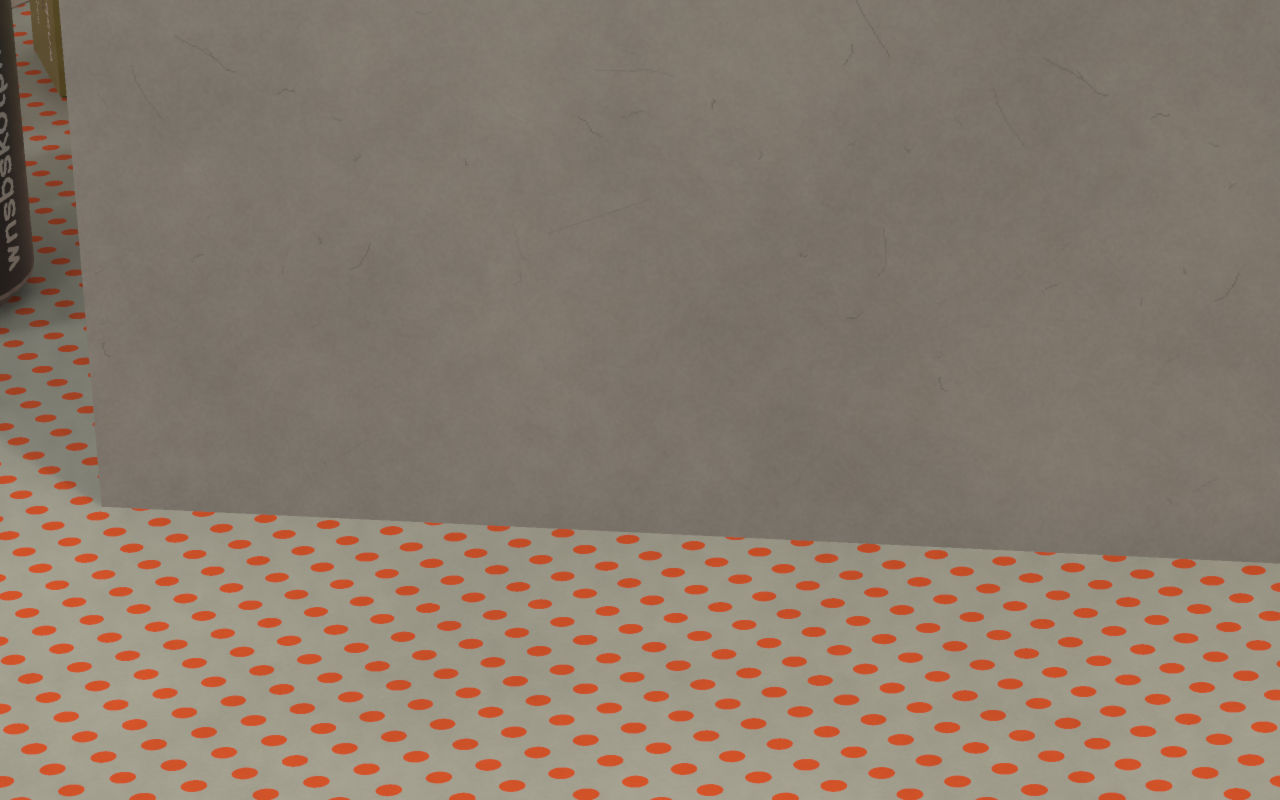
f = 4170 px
Input: Work out how far the point at (425, 506) is from the camera's viewpoint.
Output: 73.5 centimeters
Input: What is the depth value of the point at (225, 417)?
Output: 73.6 centimeters
Input: Looking at this photo, what's the depth of the point at (1026, 130)?
Output: 68.8 centimeters
Input: At what distance from the camera does the point at (748, 309) appear?
Output: 70.9 centimeters
Input: Would you say the point at (939, 195) sits under 30 centimeters away from the camera? (Y/N)
Output: N
Input: What's the z-distance of the point at (39, 739) from the camera?
Output: 65.9 centimeters
Input: I'd like the distance from the camera to the point at (797, 332).
Output: 70.9 centimeters
